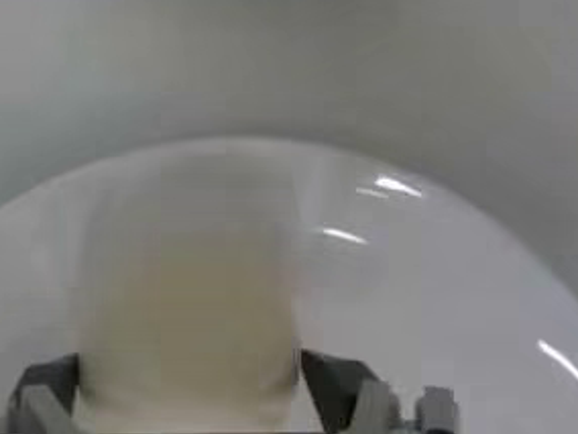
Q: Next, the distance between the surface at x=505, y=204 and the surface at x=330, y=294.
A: 8.4 cm
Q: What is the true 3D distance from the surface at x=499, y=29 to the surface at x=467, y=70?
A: 2.2 cm
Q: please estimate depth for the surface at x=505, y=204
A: 28.5 cm
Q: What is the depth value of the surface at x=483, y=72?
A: 28.4 cm
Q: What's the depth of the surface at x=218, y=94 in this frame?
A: 25.5 cm
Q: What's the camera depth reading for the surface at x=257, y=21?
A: 26.0 cm
